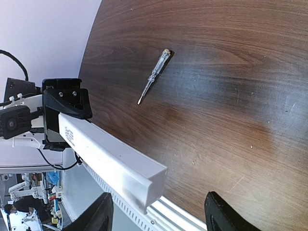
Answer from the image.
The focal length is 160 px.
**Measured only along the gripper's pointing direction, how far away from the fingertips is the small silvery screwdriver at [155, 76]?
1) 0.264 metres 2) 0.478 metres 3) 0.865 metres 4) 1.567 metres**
1

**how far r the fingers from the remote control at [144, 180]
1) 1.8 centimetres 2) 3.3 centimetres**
1

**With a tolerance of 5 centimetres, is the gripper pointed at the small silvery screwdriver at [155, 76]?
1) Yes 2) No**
1

